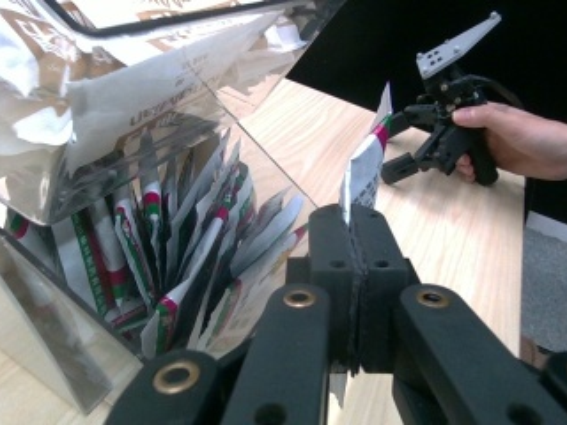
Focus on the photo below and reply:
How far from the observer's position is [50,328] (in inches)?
6.76

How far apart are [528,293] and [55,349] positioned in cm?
151.0

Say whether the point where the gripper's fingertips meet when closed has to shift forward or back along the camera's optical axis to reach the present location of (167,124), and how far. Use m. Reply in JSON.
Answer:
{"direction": "forward", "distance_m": 0.026}

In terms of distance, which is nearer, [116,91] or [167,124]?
[116,91]

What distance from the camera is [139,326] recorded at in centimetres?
18.9

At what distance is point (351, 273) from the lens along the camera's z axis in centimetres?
7.8

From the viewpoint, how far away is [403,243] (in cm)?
34.1

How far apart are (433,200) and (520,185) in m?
0.145

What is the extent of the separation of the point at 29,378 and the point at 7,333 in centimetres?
4.0

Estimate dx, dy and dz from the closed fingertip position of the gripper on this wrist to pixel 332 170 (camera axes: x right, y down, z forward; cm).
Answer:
(3.7, -5.3, 30.6)

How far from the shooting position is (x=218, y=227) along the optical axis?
0.168 meters

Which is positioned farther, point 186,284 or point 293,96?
point 293,96

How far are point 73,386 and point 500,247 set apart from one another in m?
0.356

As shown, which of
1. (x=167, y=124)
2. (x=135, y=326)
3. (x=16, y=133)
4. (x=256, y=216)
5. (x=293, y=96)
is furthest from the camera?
(x=293, y=96)

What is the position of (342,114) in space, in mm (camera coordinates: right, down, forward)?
(82, -135, 525)

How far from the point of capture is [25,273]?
152 millimetres

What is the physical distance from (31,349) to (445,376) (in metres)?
0.196

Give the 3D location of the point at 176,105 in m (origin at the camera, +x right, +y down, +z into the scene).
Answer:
(-0.035, -0.035, 0.129)

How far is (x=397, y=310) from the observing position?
7.1cm

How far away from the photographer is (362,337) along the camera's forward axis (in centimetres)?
8.0

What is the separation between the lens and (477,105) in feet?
1.195

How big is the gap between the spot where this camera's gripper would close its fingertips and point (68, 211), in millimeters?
89

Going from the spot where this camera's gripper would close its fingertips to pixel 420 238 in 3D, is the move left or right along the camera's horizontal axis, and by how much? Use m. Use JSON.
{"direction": "right", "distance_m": 0.111}

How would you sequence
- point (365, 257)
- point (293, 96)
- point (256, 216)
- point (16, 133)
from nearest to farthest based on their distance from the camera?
point (365, 257)
point (16, 133)
point (256, 216)
point (293, 96)

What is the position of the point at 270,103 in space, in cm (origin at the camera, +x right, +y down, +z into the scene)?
(-1.7, -14.3, 50.7)

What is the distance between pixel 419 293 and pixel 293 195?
153 mm

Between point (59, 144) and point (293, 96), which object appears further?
point (293, 96)
